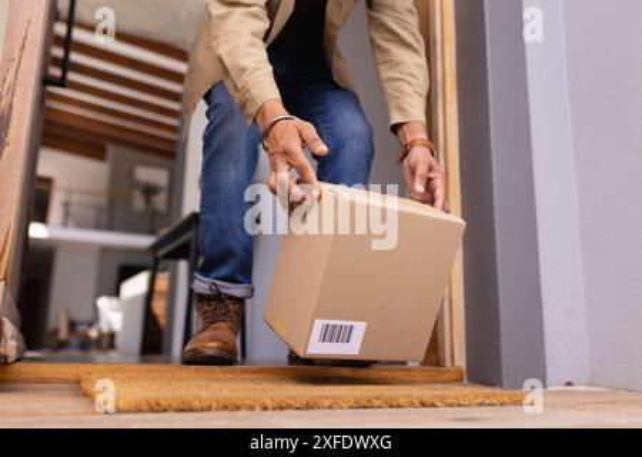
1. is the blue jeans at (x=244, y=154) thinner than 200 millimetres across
Nope.
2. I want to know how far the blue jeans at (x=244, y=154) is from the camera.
1.962 metres.
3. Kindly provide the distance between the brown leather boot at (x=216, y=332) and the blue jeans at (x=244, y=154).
0.398 metres.
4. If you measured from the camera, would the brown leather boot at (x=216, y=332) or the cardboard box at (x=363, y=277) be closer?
The cardboard box.
